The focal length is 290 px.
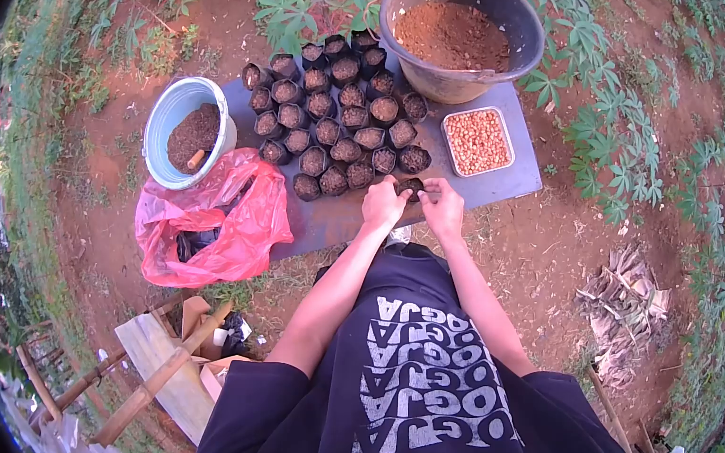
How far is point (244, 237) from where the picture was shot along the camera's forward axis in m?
0.665

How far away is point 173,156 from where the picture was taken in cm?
62.3

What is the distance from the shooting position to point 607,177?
4.255 ft

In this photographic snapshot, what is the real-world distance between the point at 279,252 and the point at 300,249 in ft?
0.197

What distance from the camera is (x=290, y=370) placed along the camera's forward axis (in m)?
0.288

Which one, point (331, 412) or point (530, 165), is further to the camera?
point (530, 165)

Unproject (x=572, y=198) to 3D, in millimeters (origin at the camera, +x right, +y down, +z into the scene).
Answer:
(1204, -155, 1354)

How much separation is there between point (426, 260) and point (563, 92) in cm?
155.8

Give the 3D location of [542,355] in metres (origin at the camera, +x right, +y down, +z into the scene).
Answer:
(1.184, 0.900, 1.547)

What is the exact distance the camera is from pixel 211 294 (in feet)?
4.983

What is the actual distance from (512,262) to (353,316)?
1371 millimetres

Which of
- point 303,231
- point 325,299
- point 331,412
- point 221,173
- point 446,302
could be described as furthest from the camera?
point 303,231

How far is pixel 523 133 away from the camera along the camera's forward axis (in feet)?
2.096

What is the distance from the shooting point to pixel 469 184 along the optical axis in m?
0.660

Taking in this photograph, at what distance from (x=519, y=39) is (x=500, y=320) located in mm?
587

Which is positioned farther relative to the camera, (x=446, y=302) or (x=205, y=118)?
(x=205, y=118)

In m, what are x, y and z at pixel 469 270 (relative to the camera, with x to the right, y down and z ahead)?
(0.180, 0.076, 0.465)

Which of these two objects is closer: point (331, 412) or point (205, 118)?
point (331, 412)

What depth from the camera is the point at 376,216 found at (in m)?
0.524

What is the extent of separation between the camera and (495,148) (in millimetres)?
622

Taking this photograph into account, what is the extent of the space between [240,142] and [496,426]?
78.7 cm

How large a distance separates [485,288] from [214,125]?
2.409 ft

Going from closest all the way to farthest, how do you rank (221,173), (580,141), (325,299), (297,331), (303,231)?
1. (297,331)
2. (325,299)
3. (221,173)
4. (303,231)
5. (580,141)
